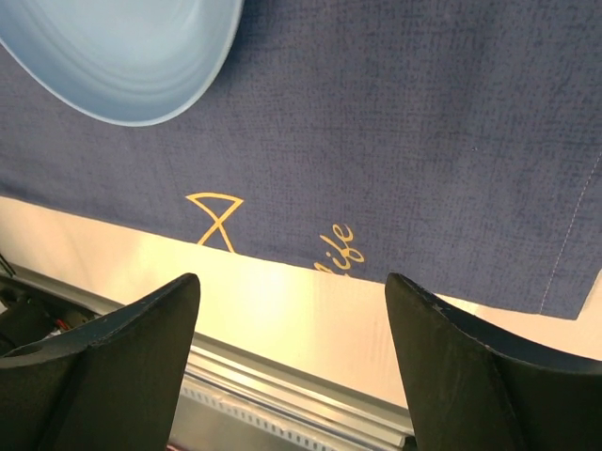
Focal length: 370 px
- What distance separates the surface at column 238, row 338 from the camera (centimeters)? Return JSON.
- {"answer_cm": 38.0}
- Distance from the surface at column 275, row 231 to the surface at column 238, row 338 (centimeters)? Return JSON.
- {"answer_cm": 16.5}
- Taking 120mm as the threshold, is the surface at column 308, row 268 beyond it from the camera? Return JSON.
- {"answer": true}
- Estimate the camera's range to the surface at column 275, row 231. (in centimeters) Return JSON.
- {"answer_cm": 26.8}
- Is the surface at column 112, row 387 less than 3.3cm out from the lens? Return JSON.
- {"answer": false}
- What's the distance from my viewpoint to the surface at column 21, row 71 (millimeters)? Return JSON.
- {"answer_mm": 277}
